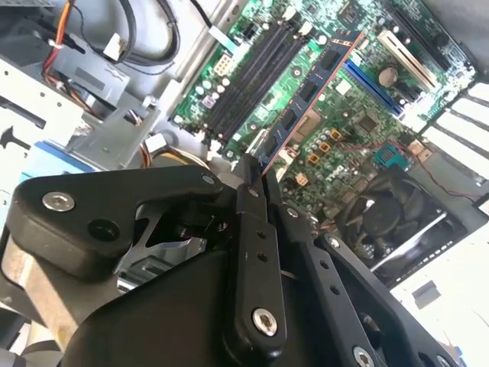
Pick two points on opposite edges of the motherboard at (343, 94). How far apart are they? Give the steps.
True span ~ 23.4 cm
Endpoints: (237, 21), (411, 141)
Span in the image = sqrt((411 - 237)**2 + (141 - 21)**2) = 211 px
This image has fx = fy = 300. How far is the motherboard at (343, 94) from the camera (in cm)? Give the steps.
Distance = focal length * true span / span in the image = 300 * 23.4 / 211 = 33.3 cm
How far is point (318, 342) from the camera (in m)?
0.068
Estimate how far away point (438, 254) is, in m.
0.248
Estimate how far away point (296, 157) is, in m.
0.366
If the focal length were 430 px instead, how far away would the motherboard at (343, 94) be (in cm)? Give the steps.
Distance = focal length * true span / span in the image = 430 * 23.4 / 211 = 47.7 cm
